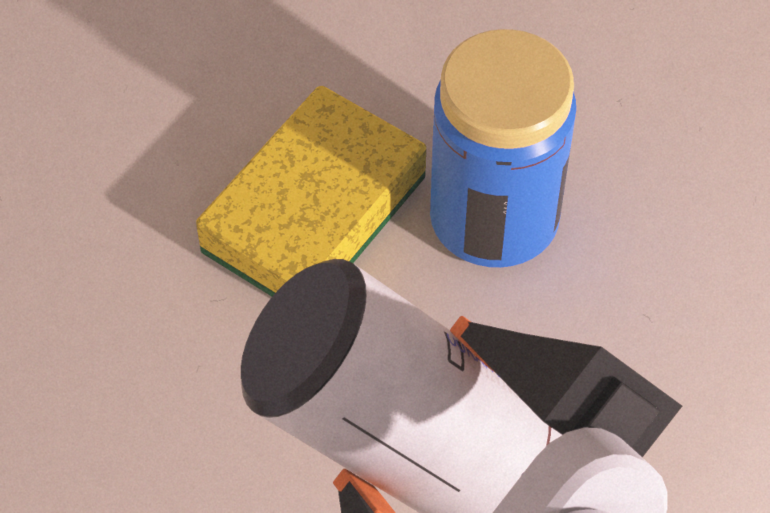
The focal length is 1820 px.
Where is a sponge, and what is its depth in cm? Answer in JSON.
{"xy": [312, 192], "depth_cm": 94.4}
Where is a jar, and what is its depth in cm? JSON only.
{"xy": [500, 147], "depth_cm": 86.1}
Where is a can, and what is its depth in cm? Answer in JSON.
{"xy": [387, 393], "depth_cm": 65.7}
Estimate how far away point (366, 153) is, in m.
0.957
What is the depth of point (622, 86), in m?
1.017
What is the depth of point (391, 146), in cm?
95.9
